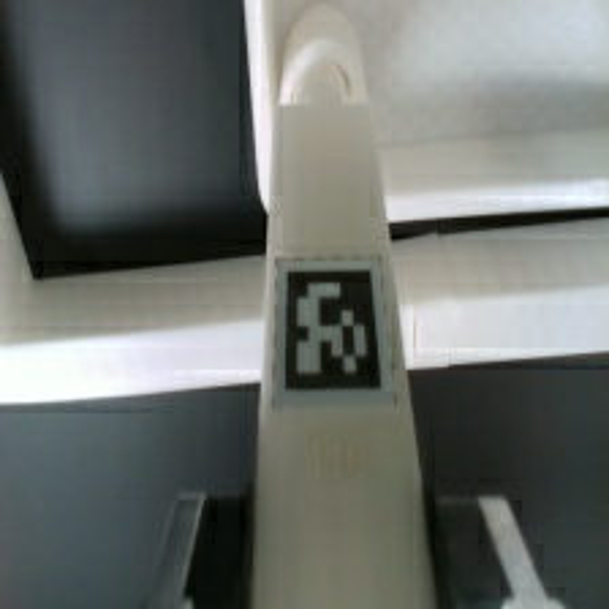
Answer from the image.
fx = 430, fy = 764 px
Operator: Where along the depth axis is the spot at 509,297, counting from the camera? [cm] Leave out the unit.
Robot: 18.1
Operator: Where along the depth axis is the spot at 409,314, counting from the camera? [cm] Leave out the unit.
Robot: 18.4
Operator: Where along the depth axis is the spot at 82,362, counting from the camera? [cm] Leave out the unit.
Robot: 19.6
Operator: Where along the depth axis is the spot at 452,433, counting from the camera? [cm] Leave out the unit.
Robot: 25.0
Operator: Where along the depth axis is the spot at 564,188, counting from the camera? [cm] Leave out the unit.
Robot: 16.6
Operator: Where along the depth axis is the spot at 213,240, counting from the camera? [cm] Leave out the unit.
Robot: 20.9
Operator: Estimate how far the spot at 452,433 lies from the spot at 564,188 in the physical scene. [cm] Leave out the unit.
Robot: 10.9
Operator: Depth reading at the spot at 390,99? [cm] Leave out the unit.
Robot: 18.1
